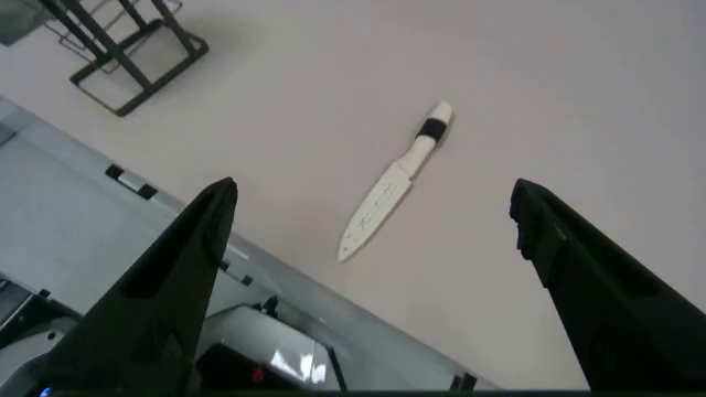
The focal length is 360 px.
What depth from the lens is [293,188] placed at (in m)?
0.372

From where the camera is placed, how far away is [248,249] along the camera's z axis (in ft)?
1.166

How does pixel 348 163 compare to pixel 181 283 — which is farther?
pixel 348 163

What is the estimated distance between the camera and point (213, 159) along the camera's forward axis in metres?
0.403

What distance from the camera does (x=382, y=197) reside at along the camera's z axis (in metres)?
0.345

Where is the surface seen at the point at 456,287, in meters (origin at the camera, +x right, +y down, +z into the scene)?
(0.090, 0.077, 0.303)

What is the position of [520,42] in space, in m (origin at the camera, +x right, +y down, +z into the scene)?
(0.213, -0.194, 0.447)

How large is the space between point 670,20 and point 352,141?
16.90 inches

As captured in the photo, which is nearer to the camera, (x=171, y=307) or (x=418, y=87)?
(x=171, y=307)

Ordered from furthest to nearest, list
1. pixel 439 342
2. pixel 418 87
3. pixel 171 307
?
pixel 418 87 > pixel 439 342 > pixel 171 307

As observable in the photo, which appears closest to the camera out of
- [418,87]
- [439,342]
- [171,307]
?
[171,307]

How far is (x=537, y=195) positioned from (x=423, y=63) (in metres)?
0.374

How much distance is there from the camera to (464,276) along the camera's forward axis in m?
0.307

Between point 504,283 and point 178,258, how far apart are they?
280 millimetres

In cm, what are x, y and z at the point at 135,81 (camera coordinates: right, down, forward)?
(-28.7, -15.4, 47.6)

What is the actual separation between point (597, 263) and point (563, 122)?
1.148 feet

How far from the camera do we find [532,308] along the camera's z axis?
0.289 meters

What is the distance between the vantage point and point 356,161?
0.380m

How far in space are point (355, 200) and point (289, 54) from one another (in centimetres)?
24.2

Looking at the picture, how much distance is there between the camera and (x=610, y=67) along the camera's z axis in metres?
0.412

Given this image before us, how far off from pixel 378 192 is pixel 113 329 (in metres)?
0.291

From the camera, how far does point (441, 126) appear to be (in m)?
0.362

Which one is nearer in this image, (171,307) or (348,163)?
(171,307)
